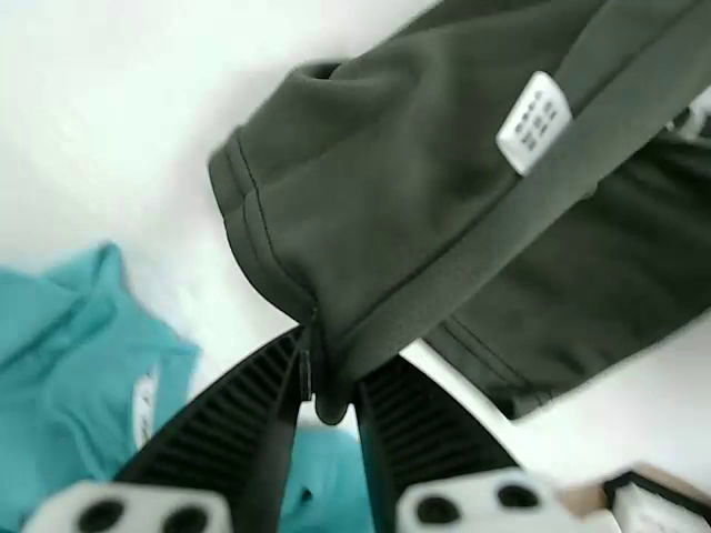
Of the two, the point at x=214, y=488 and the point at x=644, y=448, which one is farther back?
The point at x=644, y=448.
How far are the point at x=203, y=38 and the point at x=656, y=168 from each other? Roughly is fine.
18 cm.
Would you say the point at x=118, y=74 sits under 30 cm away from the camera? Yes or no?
Yes.
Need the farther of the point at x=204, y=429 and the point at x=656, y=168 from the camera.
The point at x=656, y=168.
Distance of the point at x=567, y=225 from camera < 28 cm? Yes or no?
Yes.
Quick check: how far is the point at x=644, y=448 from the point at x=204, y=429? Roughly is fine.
24 cm.
